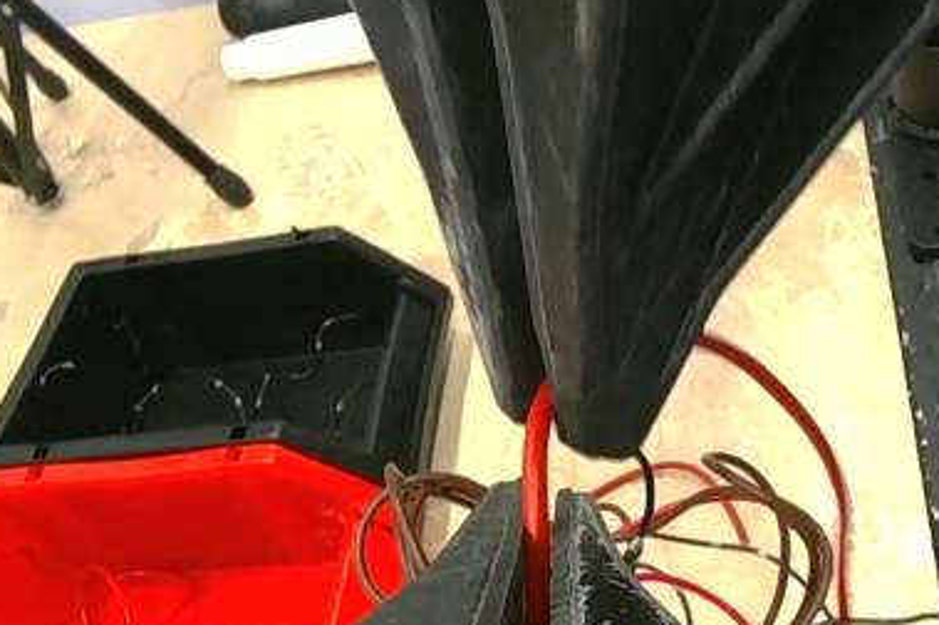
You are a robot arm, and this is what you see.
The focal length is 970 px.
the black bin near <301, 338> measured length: 18.6 cm
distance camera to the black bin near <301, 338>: 49.0 cm
